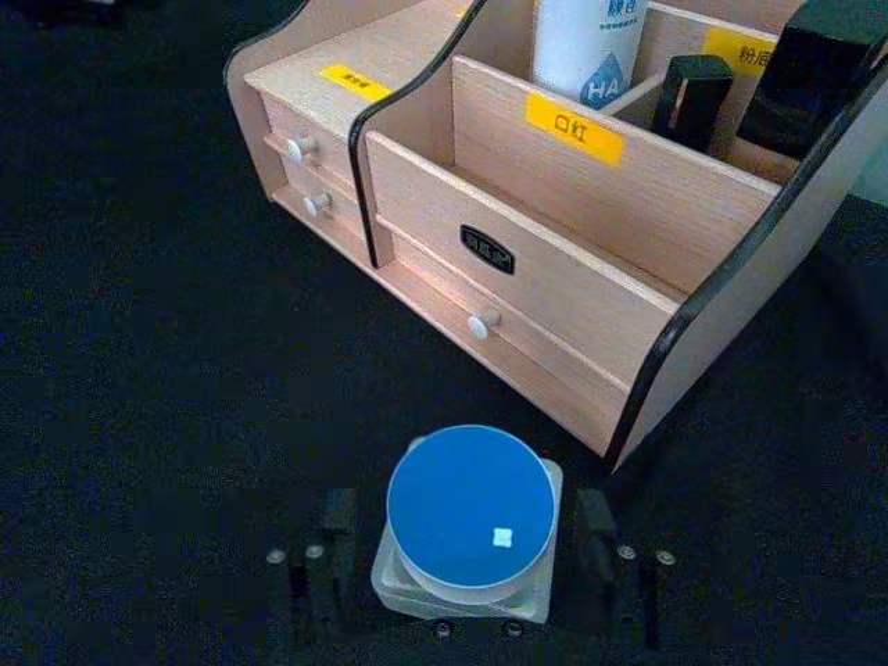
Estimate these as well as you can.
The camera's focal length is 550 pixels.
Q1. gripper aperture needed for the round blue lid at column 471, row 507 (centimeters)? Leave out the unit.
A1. 5.0

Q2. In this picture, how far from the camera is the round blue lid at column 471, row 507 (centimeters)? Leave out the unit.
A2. 16.4

